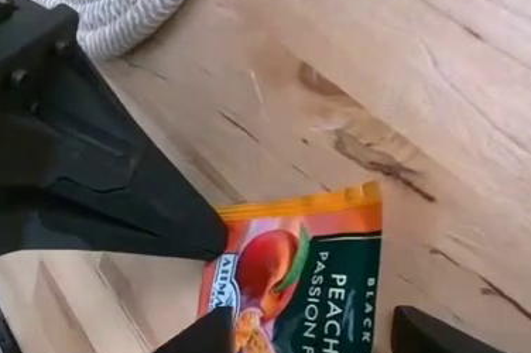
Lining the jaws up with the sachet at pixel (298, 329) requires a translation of 0.4cm left and 0.7cm down.
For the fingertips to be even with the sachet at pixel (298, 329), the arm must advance 0.9cm.
